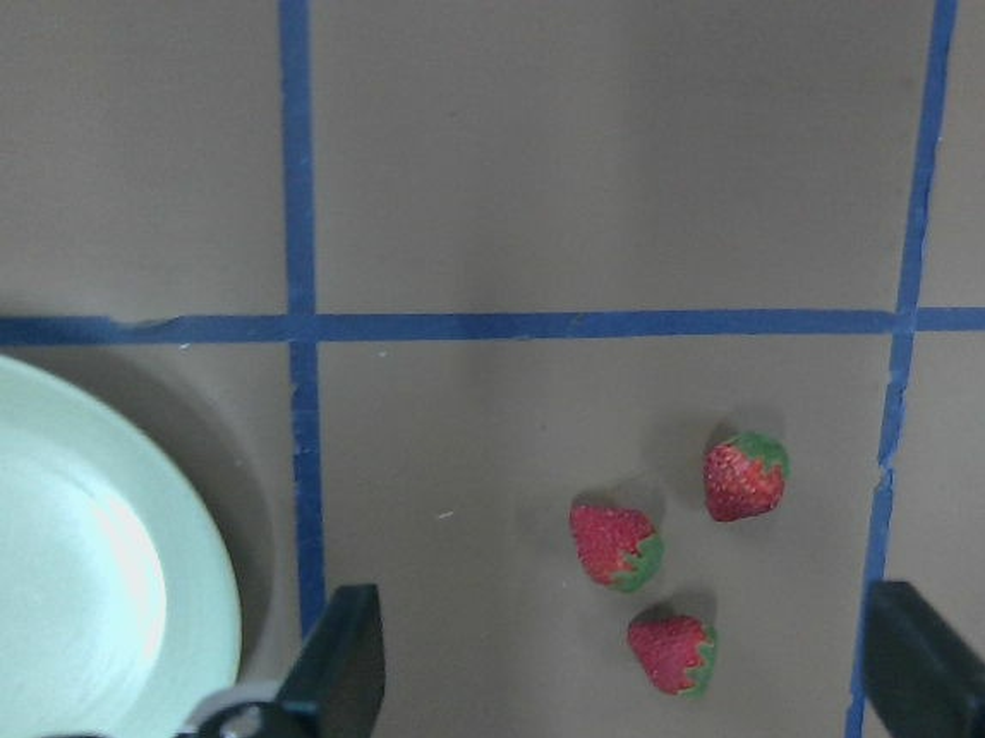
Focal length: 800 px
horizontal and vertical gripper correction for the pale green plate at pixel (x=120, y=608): 17.3 cm left, 5.9 cm down
